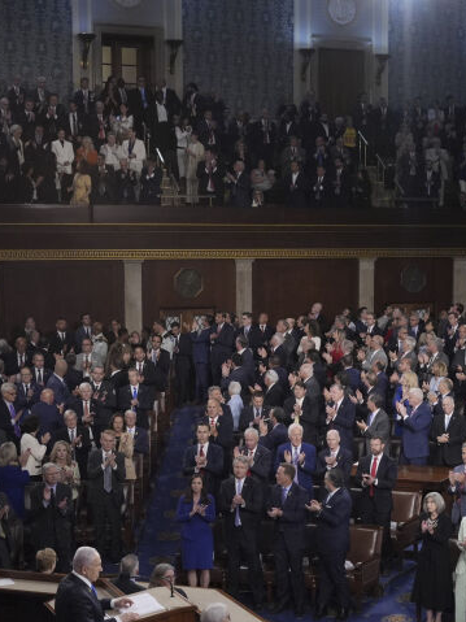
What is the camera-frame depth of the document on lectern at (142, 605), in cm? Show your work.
Edge pixels: (126, 598), (163, 606)
Actual size across the view ~ 29.1 cm
Apparent size = sqrt((163 - 126)**2 + (606 - 598)**2) = 38 px
Focal length ~ 1220 px
Depth = focal length * actual size / apparent size = 1220 * 29.1 / 38 = 934.3 cm
